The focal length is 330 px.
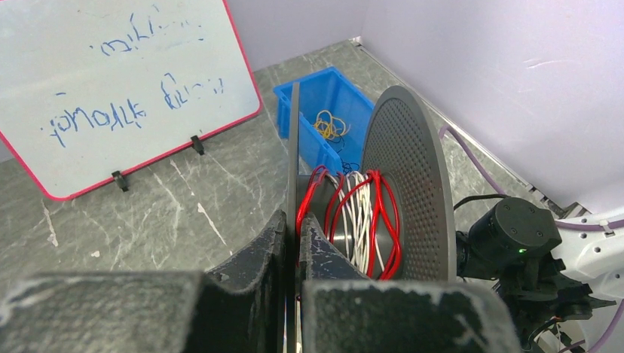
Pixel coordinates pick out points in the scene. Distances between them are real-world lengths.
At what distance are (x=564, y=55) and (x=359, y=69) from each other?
1.468 feet

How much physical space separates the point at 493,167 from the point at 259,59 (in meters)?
0.62

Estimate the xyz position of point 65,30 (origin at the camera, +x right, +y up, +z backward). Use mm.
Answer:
(-379, 225, -495)

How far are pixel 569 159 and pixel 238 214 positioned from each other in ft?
2.26

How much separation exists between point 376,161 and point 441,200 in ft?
0.25

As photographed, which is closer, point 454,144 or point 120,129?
point 120,129

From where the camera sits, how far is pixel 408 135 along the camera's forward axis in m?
0.17

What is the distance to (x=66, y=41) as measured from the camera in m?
0.50

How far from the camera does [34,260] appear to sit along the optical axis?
1.668 ft

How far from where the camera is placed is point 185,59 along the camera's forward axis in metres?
0.60

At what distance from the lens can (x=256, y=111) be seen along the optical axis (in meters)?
0.70

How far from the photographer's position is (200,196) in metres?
0.61

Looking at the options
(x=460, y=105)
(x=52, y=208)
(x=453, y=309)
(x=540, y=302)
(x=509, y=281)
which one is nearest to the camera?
(x=453, y=309)

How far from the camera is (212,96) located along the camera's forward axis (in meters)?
0.64

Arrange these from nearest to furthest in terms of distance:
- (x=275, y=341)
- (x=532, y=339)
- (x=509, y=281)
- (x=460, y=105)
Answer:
(x=275, y=341)
(x=509, y=281)
(x=532, y=339)
(x=460, y=105)

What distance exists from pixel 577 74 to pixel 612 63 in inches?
1.94

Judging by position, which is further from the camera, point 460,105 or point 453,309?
point 460,105

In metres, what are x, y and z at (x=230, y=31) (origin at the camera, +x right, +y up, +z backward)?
(-0.158, 0.281, -0.627)

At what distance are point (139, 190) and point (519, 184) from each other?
797 mm

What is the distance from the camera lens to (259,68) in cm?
83.5

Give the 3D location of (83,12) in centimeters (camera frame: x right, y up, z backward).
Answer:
(-35.6, 25.6, -50.1)

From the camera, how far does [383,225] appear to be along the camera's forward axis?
0.18 m

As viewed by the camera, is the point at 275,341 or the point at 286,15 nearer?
the point at 275,341
